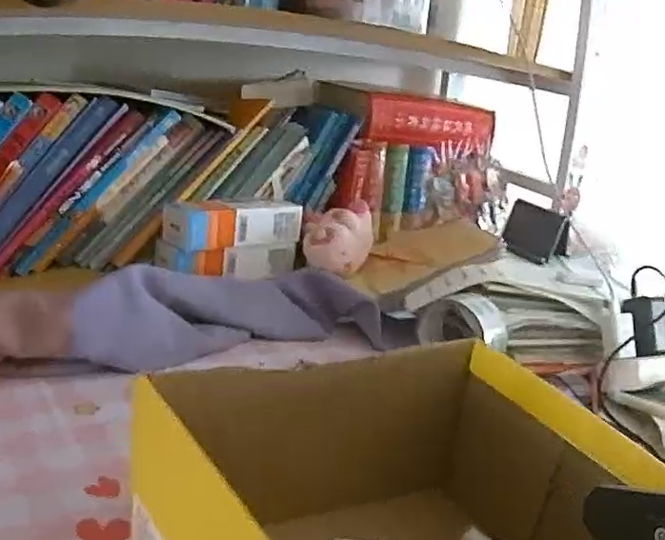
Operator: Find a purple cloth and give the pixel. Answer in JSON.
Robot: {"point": [198, 318]}
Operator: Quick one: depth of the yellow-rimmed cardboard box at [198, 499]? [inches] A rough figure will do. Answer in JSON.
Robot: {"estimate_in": 11}
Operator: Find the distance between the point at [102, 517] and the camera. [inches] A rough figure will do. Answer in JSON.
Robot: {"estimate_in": 16}
